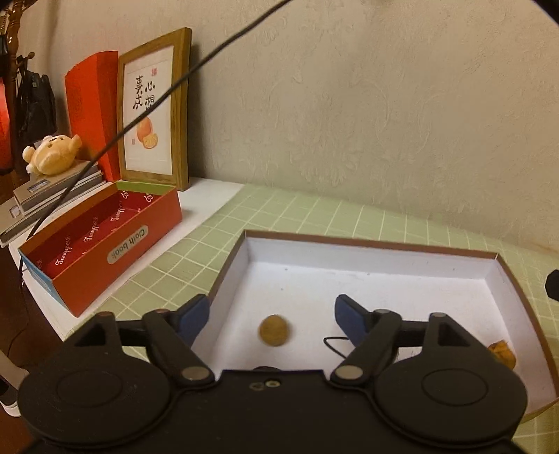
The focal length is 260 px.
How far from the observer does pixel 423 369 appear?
2.20 inches

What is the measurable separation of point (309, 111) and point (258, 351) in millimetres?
380

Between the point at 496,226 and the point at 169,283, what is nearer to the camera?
the point at 169,283

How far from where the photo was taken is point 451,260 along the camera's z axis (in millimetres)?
259

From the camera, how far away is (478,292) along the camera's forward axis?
24.6 cm

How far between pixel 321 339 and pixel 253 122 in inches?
15.86

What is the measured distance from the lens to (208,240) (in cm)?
35.7

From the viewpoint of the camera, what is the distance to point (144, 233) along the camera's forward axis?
32.8 centimetres

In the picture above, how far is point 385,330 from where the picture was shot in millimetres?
83

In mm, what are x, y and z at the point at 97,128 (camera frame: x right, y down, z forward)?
(-464, -284, 520)

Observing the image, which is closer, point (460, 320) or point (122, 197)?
point (460, 320)

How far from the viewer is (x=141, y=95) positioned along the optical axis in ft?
1.538

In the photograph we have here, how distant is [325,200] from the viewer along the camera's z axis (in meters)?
0.436

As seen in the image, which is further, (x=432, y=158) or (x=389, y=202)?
(x=389, y=202)

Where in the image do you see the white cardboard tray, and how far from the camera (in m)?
(367, 279), 0.281 m

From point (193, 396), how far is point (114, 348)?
0.106 ft

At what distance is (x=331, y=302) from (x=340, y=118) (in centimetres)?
30.3

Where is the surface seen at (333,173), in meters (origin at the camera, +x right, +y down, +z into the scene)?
(0.104, -0.115, 0.451)
